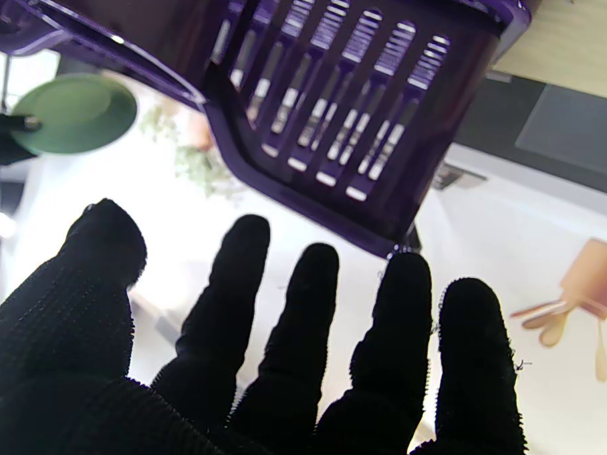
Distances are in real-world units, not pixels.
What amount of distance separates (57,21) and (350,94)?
7.61 inches

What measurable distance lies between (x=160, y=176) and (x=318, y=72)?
0.737 m

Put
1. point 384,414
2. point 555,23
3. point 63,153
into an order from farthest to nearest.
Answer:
1. point 63,153
2. point 555,23
3. point 384,414

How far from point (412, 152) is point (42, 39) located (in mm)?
267

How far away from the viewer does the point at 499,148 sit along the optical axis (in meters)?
0.585

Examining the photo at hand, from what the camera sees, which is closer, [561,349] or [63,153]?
[63,153]

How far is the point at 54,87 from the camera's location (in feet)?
1.617

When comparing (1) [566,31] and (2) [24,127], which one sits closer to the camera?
(1) [566,31]

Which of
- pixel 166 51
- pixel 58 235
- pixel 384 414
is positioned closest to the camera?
pixel 384 414

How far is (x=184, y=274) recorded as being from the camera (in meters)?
0.841

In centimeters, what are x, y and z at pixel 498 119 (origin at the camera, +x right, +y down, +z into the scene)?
(28.6, -15.9, 58.2)

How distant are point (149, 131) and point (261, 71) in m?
0.728

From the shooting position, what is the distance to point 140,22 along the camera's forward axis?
175 millimetres

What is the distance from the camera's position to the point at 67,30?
0.221 m

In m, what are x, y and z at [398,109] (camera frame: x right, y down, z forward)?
(0.053, -0.067, 0.218)

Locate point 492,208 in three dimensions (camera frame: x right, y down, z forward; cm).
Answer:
(28.3, -2.9, 59.3)

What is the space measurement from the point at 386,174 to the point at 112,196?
2.907ft

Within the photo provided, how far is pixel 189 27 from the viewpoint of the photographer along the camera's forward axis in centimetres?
18.5

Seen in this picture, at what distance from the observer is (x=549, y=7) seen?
0.310 metres

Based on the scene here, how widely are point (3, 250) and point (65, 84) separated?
0.940 meters

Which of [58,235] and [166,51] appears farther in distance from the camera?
[58,235]

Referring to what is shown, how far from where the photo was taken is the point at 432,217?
2.097ft

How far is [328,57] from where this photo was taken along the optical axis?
0.719 ft
